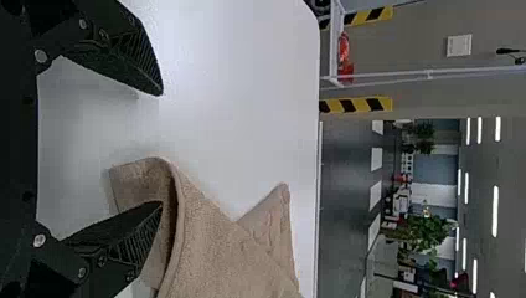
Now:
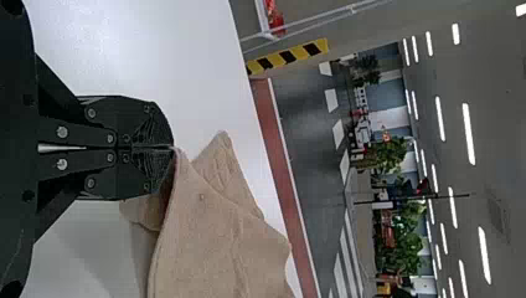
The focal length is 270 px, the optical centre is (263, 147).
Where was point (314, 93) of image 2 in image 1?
[361, 148]
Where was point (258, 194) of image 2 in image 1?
[297, 253]
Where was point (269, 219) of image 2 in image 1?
[302, 288]
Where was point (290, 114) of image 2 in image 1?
[332, 163]
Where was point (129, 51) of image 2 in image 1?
[214, 58]
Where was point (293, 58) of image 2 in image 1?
[352, 109]
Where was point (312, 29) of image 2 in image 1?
[380, 84]
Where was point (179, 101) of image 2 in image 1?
[247, 126]
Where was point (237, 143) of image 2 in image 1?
[291, 188]
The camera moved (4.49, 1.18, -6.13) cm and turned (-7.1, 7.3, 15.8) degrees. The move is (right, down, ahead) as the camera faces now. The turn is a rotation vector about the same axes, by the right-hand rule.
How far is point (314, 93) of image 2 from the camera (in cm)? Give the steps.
Match in image 1: (361, 148)
Lens distortion: small
Without the rotation = (361, 148) rotated by (7.1, -7.3, -15.8) degrees = (317, 94)
Shift in x = 317 − 314 = 3 px, too small to triangulate
Depth ≈ 525.2 cm
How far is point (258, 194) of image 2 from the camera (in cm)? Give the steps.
Match in image 1: (297, 253)
Lens distortion: small
Without the rotation = (297, 253) rotated by (7.1, -7.3, -15.8) degrees = (284, 207)
Shift in x = 284 − 258 = 26 px
Pixels from centre = 284 − 263 = 21 px
Depth = (focal length × move right − pixels from centre × move ahead) ÷ shift = (270 × 4.49 − 21 × (-6.13)) ÷ 26 = (1212.3 − (-128.73)) ÷ 26 = 1341.03 ÷ 26 = 51.6 cm
